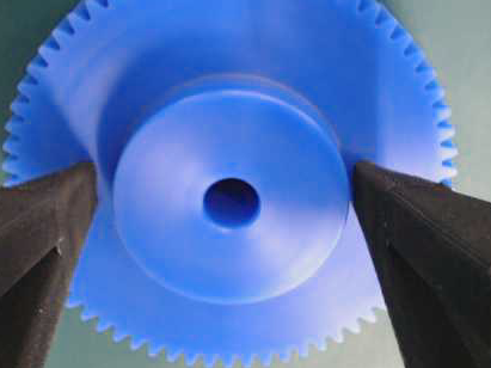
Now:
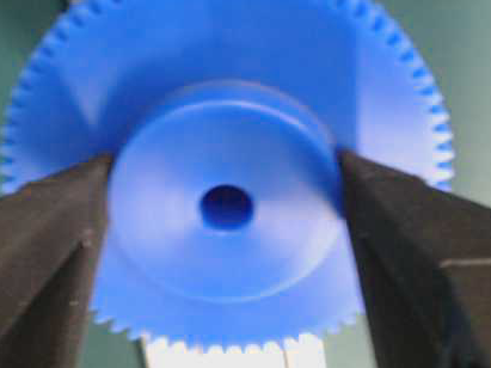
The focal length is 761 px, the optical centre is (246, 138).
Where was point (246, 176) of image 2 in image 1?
moved
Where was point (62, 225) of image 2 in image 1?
on the gripper
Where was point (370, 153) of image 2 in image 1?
moved
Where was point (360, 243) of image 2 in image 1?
on the gripper
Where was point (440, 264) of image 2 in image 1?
on the gripper
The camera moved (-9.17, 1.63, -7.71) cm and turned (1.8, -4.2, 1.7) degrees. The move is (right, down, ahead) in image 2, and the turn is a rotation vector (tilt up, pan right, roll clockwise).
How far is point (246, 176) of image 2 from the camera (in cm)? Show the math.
Match in image 1: it moved, so can't triangulate
Depth by eye ≈ 15.1 cm
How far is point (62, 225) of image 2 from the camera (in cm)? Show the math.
Match in image 1: it moves with the camera, so can't triangulate
Depth by eye ≈ 12.7 cm
